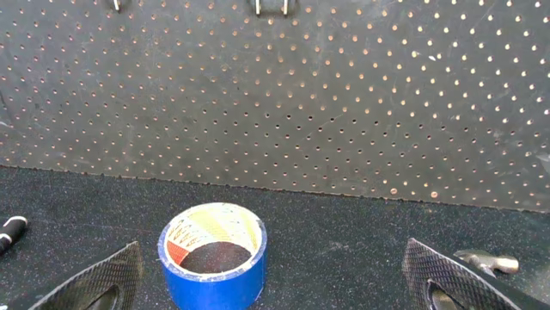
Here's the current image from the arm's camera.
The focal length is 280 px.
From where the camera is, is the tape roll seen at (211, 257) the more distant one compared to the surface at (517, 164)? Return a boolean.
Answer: false
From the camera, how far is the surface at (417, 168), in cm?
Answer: I'd say 34.5 cm.
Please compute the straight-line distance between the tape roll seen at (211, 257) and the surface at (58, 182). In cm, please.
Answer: Roughly 26.1 cm.
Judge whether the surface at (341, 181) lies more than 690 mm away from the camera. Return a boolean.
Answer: false
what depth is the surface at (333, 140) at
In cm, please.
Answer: The depth is 34.1 cm.
